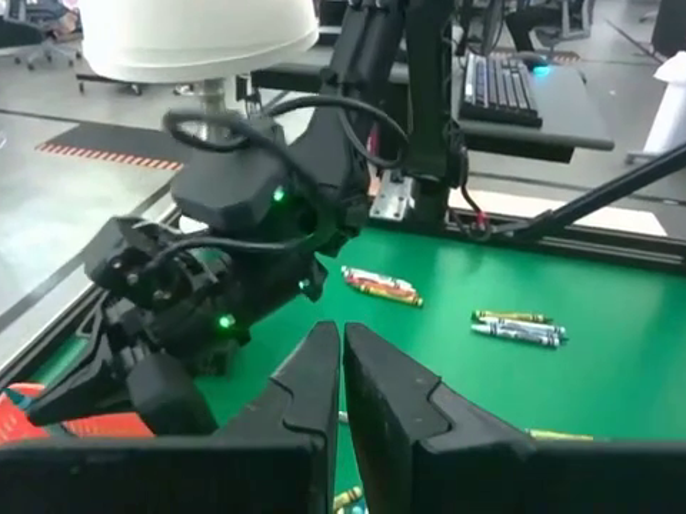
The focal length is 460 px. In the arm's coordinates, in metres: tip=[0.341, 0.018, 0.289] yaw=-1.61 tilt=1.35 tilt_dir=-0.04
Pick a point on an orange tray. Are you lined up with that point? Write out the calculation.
Orange tray: at (5, 427)
Spot straight below the gripper: below the image
Offset right in the image ≈ -0.252 m
Offset up in the image ≈ 0.163 m
Image right, in the arm's axes = (cos(yaw), sin(yaw)) = (cos(-1.61), sin(-1.61)) = (-0.039, -0.999)
Image up, in the arm's axes = (-sin(yaw), cos(yaw)) = (0.999, -0.039)
Move = offset right × image right + offset up × image up = -0.252 × (-0.039, -0.999) + 0.163 × (0.999, -0.039) = (0.173, 0.245) m
Goal = tip + move = (0.341, 0.018) + (0.173, 0.245) = (0.514, 0.263) m
Distance to move = √(0.173² + 0.245²) = 0.300 m
Lined up (within 0.02 m)? 0.300 ≥ 0.02, so no
